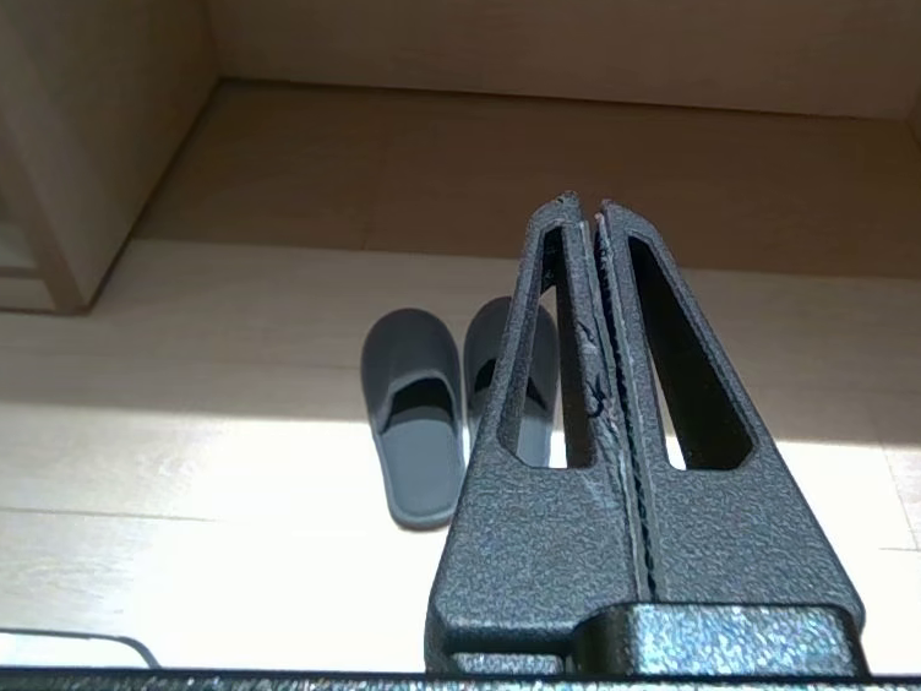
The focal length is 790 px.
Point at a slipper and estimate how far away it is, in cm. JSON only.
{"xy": [408, 349], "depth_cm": 86.0}
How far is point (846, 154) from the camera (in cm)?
125.6
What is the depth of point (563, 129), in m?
1.260
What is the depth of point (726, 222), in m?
1.123
